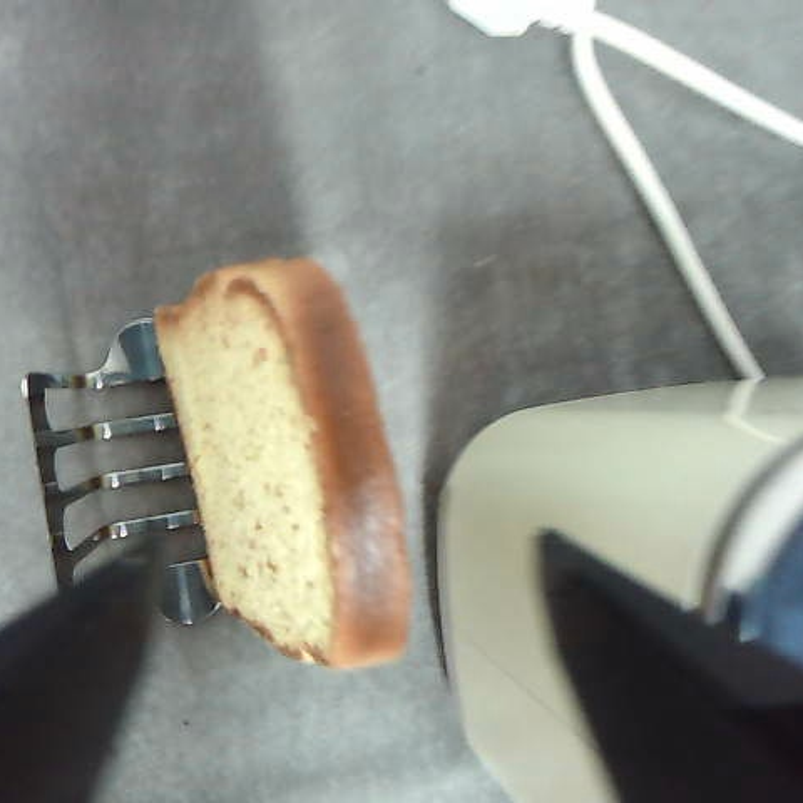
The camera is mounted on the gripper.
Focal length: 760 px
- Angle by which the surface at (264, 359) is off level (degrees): 78
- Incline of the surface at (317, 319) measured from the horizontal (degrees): 23
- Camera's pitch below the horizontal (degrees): 75
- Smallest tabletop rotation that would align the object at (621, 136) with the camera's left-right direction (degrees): 59
